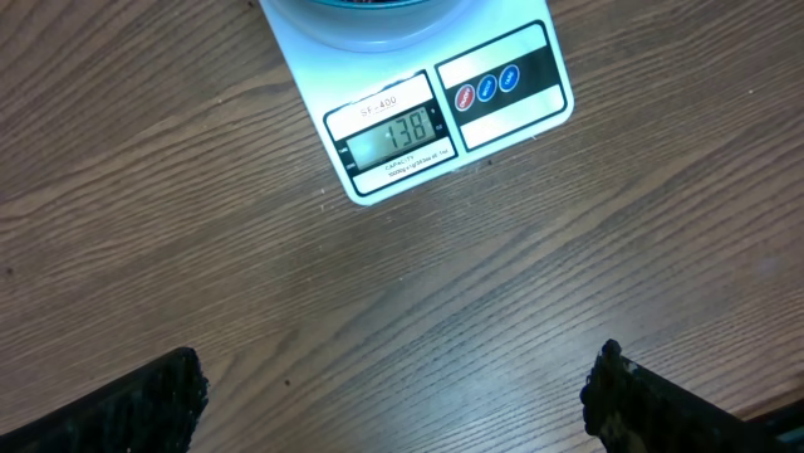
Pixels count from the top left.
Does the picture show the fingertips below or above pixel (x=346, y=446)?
above
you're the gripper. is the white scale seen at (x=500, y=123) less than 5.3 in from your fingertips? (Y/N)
N
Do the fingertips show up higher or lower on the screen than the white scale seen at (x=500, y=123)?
lower
